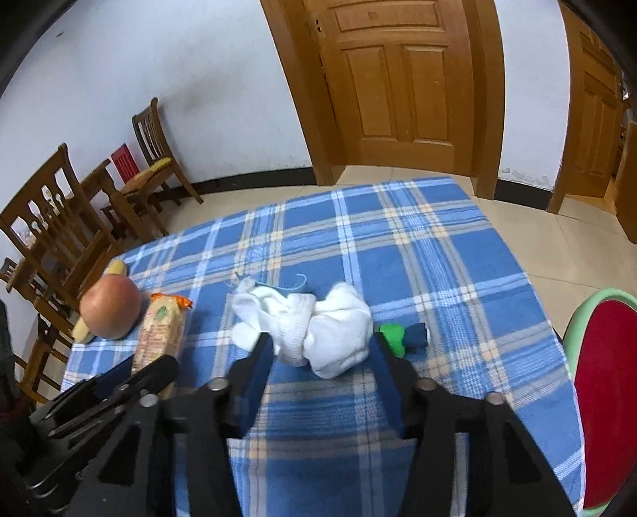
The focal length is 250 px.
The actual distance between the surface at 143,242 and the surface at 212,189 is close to 74.6 centimetres.
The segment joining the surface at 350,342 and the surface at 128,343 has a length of 23.4 centimetres.
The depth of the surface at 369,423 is 11.7 centimetres.
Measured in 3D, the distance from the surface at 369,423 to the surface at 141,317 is 24.4 centimetres.
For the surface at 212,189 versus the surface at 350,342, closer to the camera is the surface at 350,342.
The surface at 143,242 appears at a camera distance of 111.8 centimetres.
